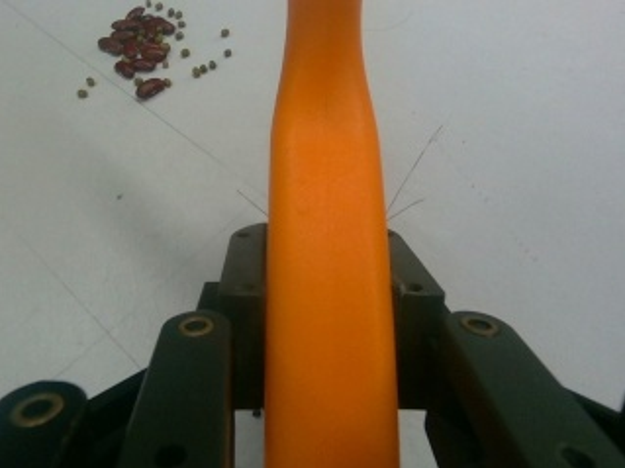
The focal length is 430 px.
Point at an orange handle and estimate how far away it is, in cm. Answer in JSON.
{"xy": [330, 343], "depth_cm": 7.2}
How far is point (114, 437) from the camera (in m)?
0.063
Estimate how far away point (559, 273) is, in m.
0.188
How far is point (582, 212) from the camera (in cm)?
20.4
